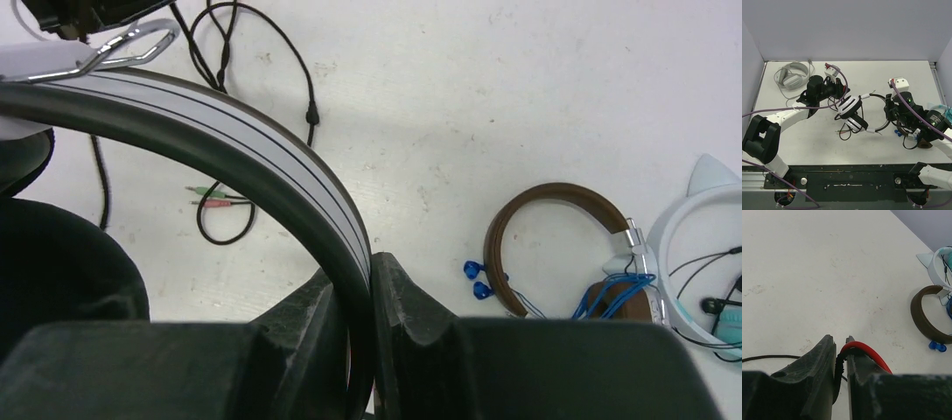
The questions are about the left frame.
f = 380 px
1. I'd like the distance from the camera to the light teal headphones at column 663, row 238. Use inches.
about 14.7 in
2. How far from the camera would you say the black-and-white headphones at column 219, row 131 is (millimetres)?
about 87 mm
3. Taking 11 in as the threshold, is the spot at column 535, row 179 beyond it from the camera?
yes
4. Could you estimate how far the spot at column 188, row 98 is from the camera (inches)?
about 3.6 in
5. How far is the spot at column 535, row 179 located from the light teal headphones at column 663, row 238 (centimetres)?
about 13.4 cm
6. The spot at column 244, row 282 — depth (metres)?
about 0.417 m
